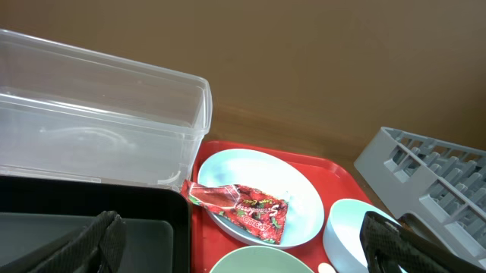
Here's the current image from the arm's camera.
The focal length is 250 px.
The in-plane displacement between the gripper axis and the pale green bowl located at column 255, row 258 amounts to 1 cm right and 14 cm down.
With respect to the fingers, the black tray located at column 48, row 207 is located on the left.
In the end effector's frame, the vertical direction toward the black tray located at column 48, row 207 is down.
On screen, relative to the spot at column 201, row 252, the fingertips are higher.
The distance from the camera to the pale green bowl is 24 cm.
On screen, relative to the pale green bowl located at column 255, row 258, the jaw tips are higher.
